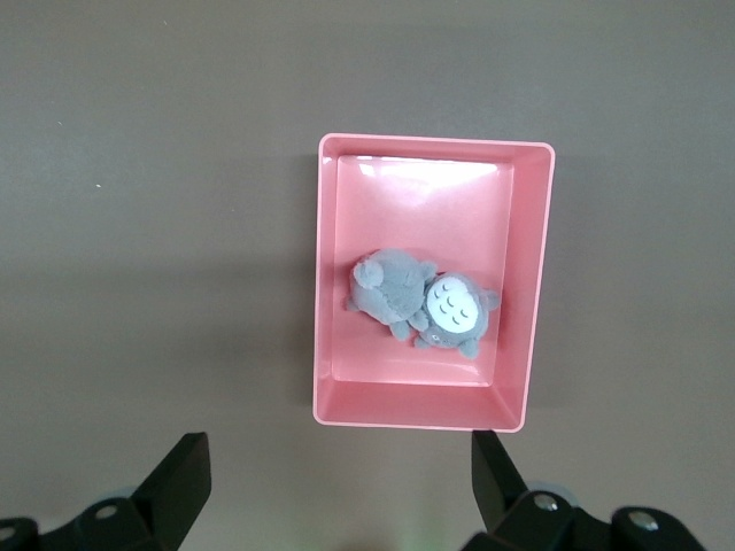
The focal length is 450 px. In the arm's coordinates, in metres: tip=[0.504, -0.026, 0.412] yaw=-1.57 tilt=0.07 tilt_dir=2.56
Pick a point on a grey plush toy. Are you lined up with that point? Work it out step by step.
Grey plush toy: at (388, 280)
Spot straight below the gripper: (368, 281)
Error right in the picture: about 0.022 m
Error up in the picture: about -0.003 m
Picture right, in the arm's axes = (cos(yaw), sin(yaw)) = (cos(-1.57), sin(-1.57)) = (0.001, -1.000)
Picture up, in the arm's axes = (-sin(yaw), cos(yaw)) = (1.000, 0.001)
Move = error right * picture right + error up * picture up = 0.022 * (0.001, -1.000) + (-0.003) * (1.000, 0.001) = (-0.003, -0.022) m
Target = tip + move = (0.504, -0.026) + (-0.003, -0.022) = (0.501, -0.048) m
Distance to move = sqrt((-0.003)^2 + (-0.022)^2) = 0.022 m
Lined up (within 0.02 m)? 0.022 >= 0.02, so no
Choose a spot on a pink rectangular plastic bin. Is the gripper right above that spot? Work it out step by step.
Pink rectangular plastic bin: at (463, 203)
Spot straight below the gripper: (368, 281)
Error right in the picture: about 0.117 m
Error up in the picture: about 0.082 m
Picture right, in the arm's axes = (cos(yaw), sin(yaw)) = (cos(-1.57), sin(-1.57)) = (0.001, -1.000)
Picture up, in the arm's axes = (-sin(yaw), cos(yaw)) = (1.000, 0.001)
Move = error right * picture right + error up * picture up = 0.117 * (0.001, -1.000) + 0.082 * (1.000, 0.001) = (0.082, -0.117) m
Target = tip + move = (0.504, -0.026) + (0.082, -0.117) = (0.586, -0.143) m
Distance to move = sqrt(0.082^2 + (-0.117)^2) = 0.143 m
Lined up (within 0.02 m)? 0.143 >= 0.02, so no
